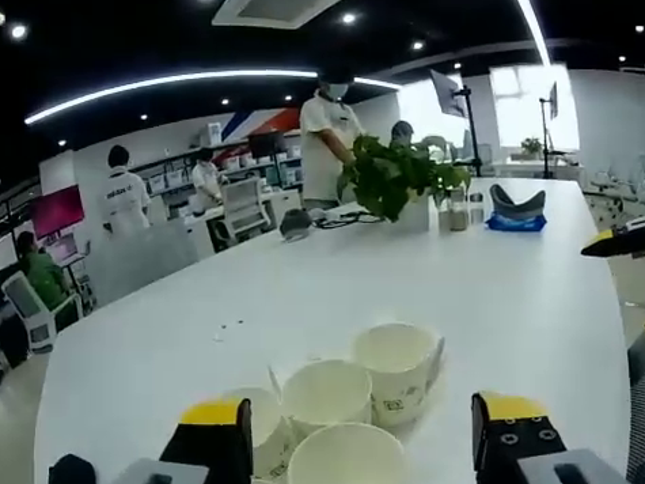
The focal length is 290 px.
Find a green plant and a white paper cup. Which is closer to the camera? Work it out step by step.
Green plant: at (387, 176), depth ~ 71.7 cm
White paper cup: at (348, 465), depth ~ 15.7 cm
Depths: 15.7 < 71.7
Closer: white paper cup
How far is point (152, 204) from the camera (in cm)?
223.3
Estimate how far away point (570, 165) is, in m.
2.470
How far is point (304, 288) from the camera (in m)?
0.604
